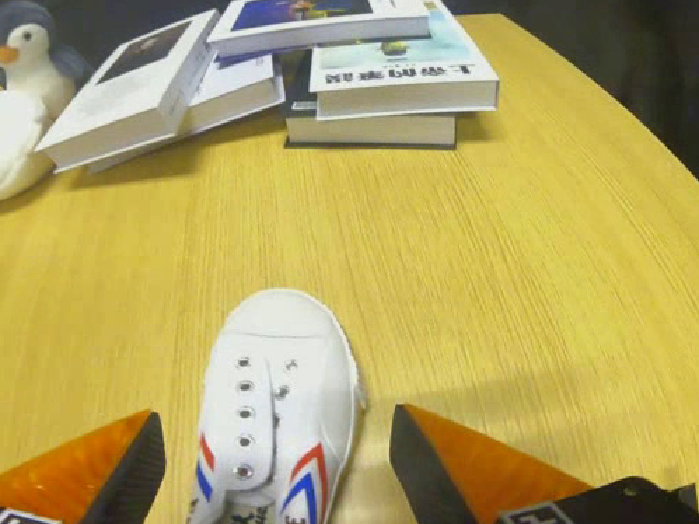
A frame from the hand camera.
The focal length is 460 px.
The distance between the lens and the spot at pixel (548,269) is 305 millimeters.
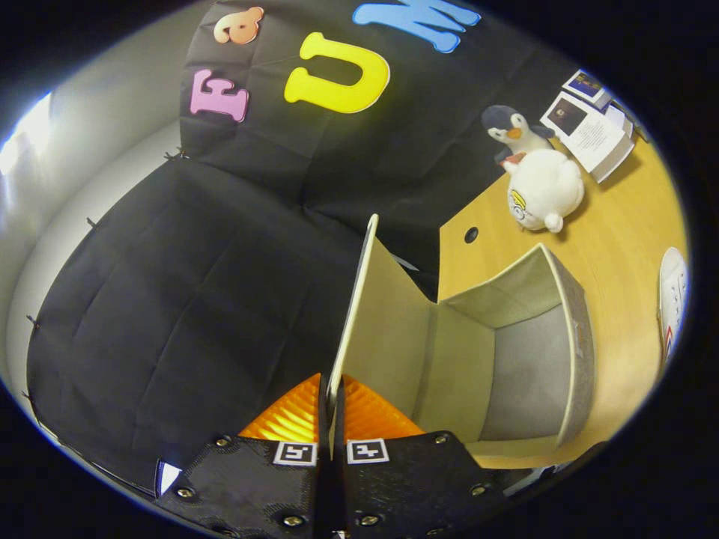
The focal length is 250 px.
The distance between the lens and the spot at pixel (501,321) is 346 millimeters.
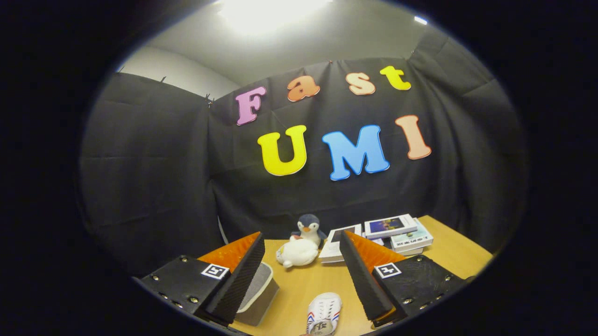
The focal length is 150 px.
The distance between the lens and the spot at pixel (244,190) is 1009 millimeters.
